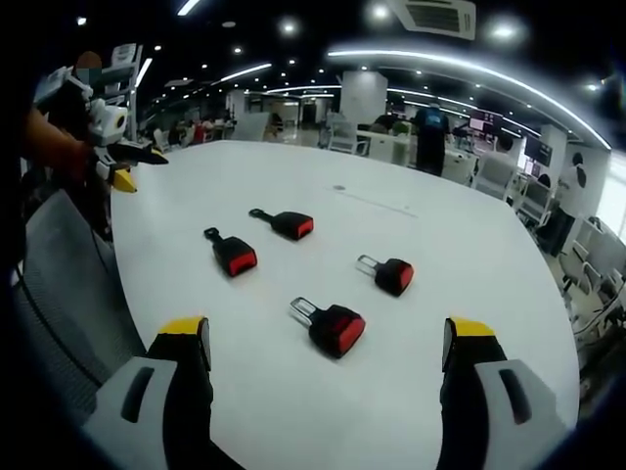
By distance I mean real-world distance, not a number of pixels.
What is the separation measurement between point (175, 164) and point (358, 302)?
4.341 feet

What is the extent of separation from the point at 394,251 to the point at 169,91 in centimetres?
723.1

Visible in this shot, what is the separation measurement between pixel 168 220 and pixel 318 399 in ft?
1.615

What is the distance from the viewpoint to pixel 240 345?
0.626ft

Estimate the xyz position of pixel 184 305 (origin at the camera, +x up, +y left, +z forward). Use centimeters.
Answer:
(-10.0, 18.1, 22.3)

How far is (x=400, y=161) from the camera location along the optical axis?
294.4 cm

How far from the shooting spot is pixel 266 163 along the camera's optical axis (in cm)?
91.4

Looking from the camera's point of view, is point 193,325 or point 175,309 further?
point 175,309

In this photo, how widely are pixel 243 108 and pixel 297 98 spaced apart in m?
1.759

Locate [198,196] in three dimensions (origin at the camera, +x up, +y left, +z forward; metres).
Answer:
(0.108, 0.368, 0.546)

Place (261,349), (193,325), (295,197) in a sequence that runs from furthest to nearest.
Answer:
(295,197)
(261,349)
(193,325)

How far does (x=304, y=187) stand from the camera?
0.625 m

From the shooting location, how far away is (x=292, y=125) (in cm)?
539.9

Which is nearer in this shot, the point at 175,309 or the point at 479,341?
the point at 479,341

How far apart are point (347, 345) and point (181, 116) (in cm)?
701.7

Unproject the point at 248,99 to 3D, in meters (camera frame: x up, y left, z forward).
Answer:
(4.187, 2.224, 5.307)

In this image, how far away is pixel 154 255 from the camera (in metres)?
0.301

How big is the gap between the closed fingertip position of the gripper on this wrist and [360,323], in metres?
0.096

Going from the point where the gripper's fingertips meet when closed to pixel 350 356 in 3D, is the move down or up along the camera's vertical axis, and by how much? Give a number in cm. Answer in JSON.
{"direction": "down", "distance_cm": 7.1}

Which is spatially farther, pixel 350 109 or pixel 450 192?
pixel 350 109

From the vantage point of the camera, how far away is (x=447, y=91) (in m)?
3.825

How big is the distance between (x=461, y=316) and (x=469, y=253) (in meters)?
0.197

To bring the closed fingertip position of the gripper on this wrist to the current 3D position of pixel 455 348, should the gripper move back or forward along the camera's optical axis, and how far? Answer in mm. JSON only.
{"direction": "back", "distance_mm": 58}

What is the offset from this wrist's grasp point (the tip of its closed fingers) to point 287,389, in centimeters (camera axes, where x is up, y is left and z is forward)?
(-8.8, 3.5, 2.8)

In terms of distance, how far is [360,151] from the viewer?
3220 millimetres

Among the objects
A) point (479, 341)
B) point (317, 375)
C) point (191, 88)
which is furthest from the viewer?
point (191, 88)

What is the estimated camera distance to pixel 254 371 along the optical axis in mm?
166
